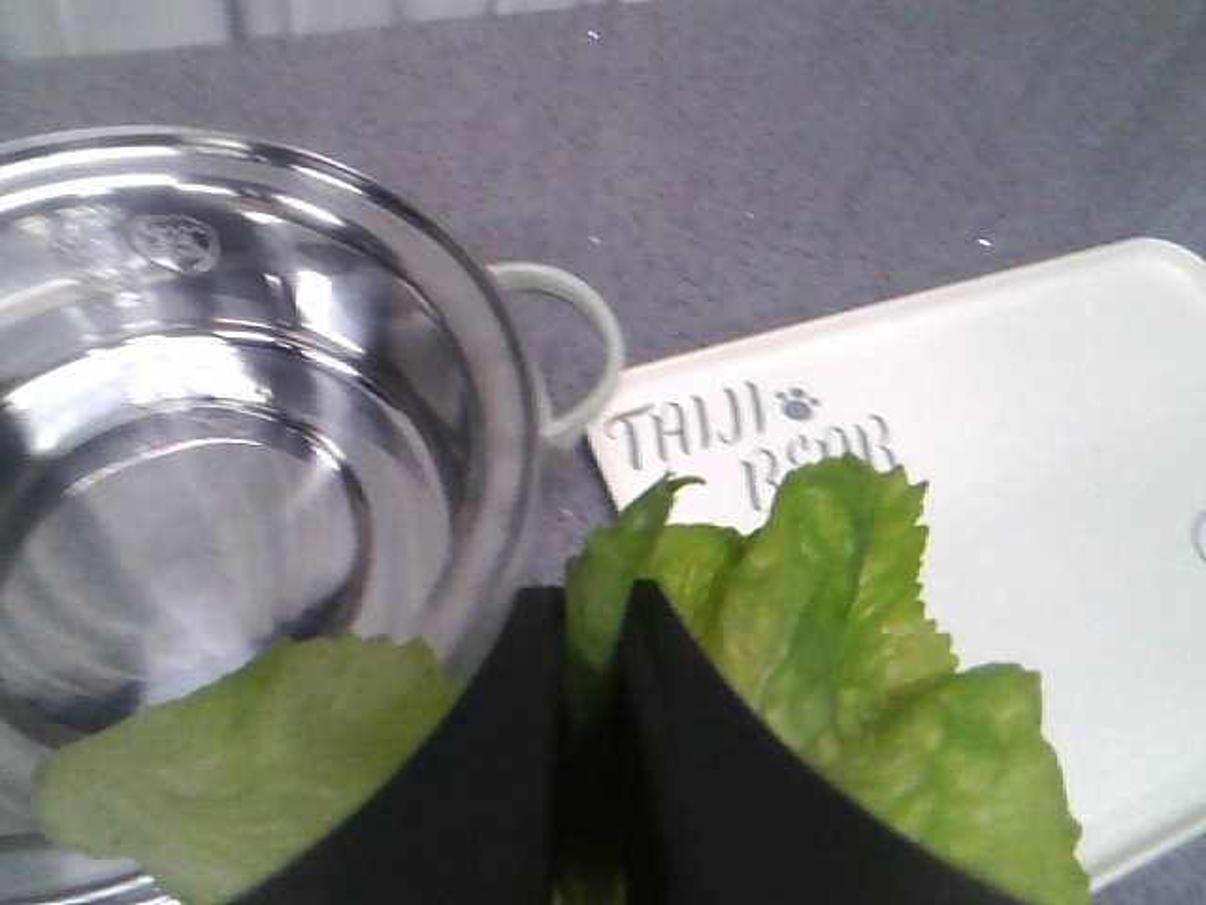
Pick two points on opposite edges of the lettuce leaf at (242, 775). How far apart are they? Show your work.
True size ≈ 5.3 cm
Edge pixels: (85, 853), (443, 677)
Size in the image = √((443 - 85)² + (853 - 677)²) = 399 px
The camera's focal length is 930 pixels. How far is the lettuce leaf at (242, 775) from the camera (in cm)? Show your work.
Depth = focal length × true size / size in the image = 930 × 5.3 / 399 = 12.4 cm
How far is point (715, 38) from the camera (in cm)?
61.5
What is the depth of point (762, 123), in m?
0.572
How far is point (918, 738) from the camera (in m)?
0.137
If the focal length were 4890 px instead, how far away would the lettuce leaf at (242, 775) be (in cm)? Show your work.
Depth = focal length × true size / size in the image = 4890 × 5.3 / 399 = 65.0 cm
